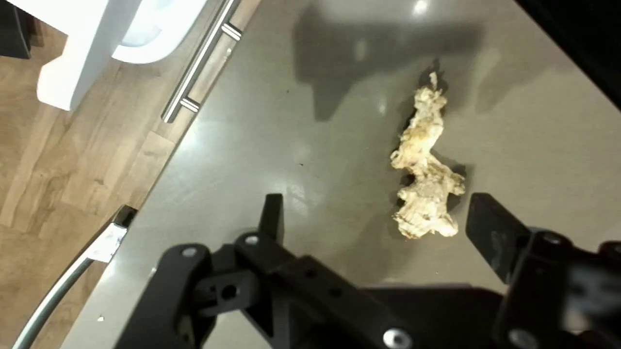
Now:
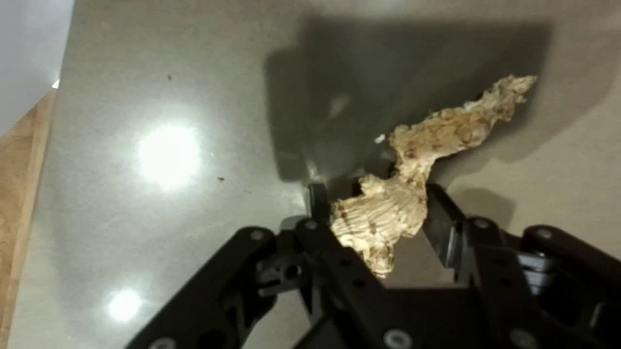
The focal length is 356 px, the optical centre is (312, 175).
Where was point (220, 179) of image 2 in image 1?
[300, 164]
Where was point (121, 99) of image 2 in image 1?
[252, 100]
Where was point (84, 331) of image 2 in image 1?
hidden
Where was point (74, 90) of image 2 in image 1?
[223, 89]
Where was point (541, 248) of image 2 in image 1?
on the gripper
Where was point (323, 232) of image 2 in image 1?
on the gripper
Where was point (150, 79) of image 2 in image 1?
[275, 90]
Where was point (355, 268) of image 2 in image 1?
on the gripper
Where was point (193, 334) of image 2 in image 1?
on the gripper
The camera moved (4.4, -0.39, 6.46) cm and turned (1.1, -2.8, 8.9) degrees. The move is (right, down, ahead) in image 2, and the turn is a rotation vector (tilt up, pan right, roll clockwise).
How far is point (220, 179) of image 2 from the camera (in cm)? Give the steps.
Match in image 1: (300, 164)
Lens distortion: small
Corrected for the turn = (300, 164) rotated by (-1.1, 2.8, -8.9) degrees = (316, 171)
Parallax in x = 316 - 220 = 96 px
Pixels from centre = 316 - 312 = 4 px
Depth = (focal length × move right - pixels from centre × move ahead) / parallax = (356 × 4.4 - 4 × 6.46) / 96 = (1566.4 - 25.84) / 96 = 1540.56 / 96 = 16.0 cm
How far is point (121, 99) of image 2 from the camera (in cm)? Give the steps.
Match in image 1: (252, 100)
Lens distortion: small
Corrected for the turn = (252, 100) rotated by (-1.1, 2.8, -8.9) degrees = (260, 116)
Parallax in x = 260 - 121 = 139 px
Pixels from centre = 260 - 312 = -52 px
Depth = (focal length × move right - pixels from centre × move ahead) / parallax = (356 × 4.4 - (-52) × 6.46) / 139 = (1566.4 - (-335.92)) / 139 = 1902.32 / 139 = 13.7 cm
